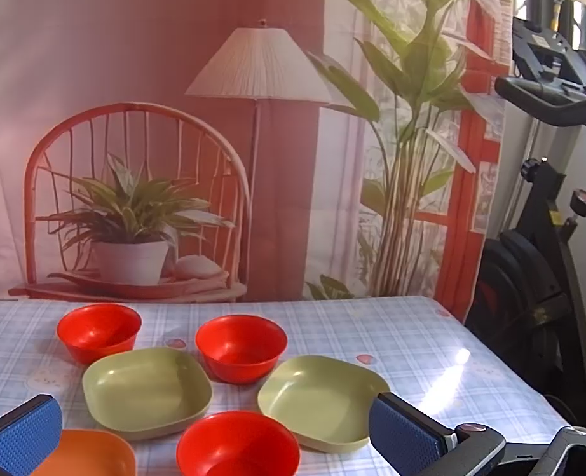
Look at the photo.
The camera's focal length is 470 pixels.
Input: How far is the spot at (314, 245) from where the picture was taken? Use a full sentence.
Output: Looking through the camera, the spot at (314, 245) is about 91.1 cm away.
Input: From where this photo was taken, how far away is the spot at (168, 221)? Use a full sentence.
Output: The spot at (168, 221) appears at a camera distance of 83.0 cm.
Input: What's the camera depth reading for the spot at (69, 333)? Use a full sentence.
Output: The depth at the spot at (69, 333) is 59.2 cm.
